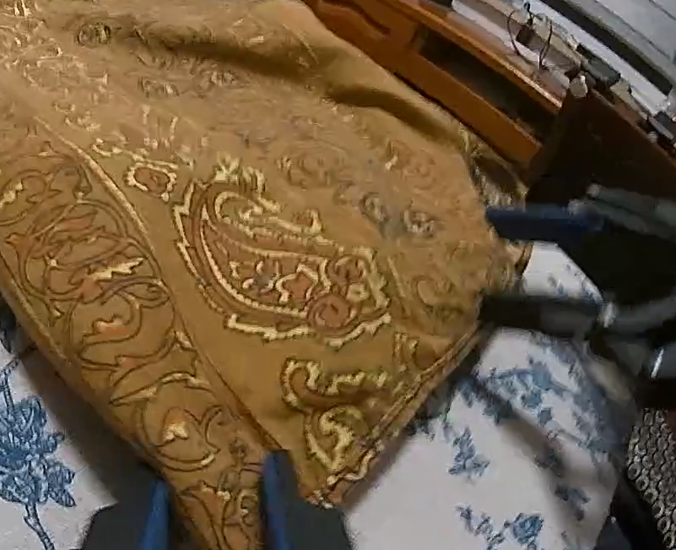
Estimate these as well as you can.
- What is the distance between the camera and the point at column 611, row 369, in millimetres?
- 273 millimetres from the camera.
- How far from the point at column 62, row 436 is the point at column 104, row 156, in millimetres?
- About 85 millimetres apart.
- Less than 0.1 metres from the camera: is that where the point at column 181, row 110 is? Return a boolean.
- False
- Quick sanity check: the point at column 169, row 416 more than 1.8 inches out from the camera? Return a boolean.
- True
